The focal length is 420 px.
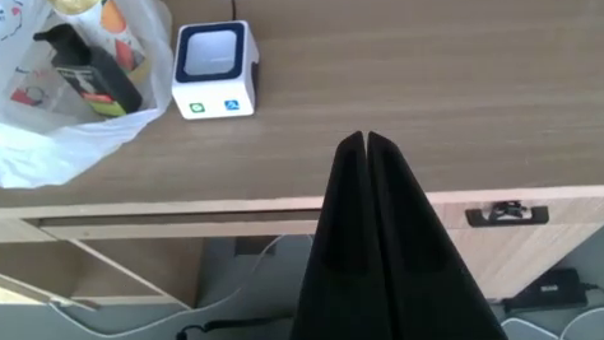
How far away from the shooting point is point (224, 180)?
499mm

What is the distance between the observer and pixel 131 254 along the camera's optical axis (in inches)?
35.07

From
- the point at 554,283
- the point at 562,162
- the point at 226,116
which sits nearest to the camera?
the point at 562,162

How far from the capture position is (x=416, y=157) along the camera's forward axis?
0.486 metres

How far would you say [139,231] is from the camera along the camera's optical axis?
0.616 meters

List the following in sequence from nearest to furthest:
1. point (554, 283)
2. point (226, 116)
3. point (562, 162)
point (562, 162), point (226, 116), point (554, 283)

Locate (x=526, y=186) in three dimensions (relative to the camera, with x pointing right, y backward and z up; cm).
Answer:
(25.2, -45.0, -1.8)

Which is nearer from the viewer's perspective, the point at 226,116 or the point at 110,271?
the point at 226,116

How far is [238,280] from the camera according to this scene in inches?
45.50

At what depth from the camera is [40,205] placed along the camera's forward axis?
1.687ft

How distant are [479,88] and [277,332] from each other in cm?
81.3

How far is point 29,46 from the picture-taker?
1.778ft

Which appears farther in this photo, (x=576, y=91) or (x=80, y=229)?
(x=80, y=229)

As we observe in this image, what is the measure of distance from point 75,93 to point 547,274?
1.159m

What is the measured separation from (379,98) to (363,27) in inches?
5.52

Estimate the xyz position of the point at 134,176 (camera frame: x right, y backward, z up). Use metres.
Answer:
(-0.201, -0.518, -0.007)

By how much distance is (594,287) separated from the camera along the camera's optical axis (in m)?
1.059

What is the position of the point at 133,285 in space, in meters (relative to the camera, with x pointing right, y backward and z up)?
(-0.425, -1.088, -0.294)

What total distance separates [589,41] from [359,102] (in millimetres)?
332

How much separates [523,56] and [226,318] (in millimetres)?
927

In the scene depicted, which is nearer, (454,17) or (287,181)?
(287,181)

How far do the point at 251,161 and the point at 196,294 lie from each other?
2.514ft

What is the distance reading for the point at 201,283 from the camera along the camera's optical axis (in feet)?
3.829
